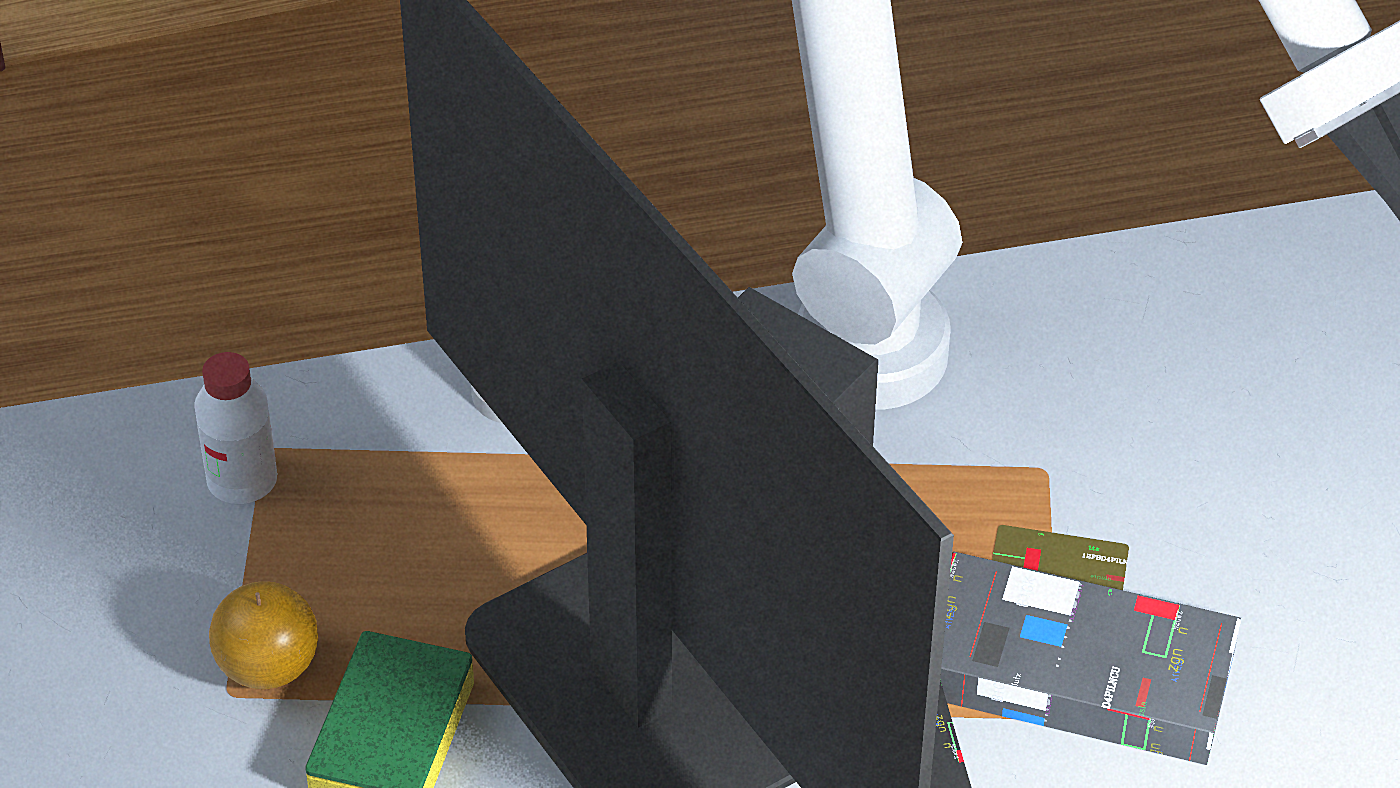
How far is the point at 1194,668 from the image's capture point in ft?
6.823

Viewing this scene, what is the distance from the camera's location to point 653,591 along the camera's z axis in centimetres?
198.9

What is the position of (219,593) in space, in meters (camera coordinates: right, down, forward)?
(-0.309, 0.128, 2.161)

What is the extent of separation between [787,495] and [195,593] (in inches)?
20.86

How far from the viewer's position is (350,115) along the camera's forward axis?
361.4 cm

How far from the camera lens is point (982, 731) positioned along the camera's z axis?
2.090 meters

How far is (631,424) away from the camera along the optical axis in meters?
1.885

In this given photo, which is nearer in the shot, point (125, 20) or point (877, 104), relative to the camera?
point (877, 104)

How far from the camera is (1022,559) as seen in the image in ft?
7.156

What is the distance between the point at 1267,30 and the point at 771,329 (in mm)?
1660

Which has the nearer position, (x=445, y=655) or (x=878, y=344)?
(x=445, y=655)

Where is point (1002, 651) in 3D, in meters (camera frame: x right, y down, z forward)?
(0.188, 0.160, 2.088)

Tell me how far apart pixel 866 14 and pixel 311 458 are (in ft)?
1.596

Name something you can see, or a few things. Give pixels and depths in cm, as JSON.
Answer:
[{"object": "monitor", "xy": [662, 468], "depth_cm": 191.2}, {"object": "bottle", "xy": [235, 431], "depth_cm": 215.8}]

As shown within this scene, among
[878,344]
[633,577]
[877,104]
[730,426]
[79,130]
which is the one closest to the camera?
[730,426]

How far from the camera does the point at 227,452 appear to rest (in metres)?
2.173

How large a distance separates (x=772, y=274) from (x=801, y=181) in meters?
0.141

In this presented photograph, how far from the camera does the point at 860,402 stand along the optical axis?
7.187 feet
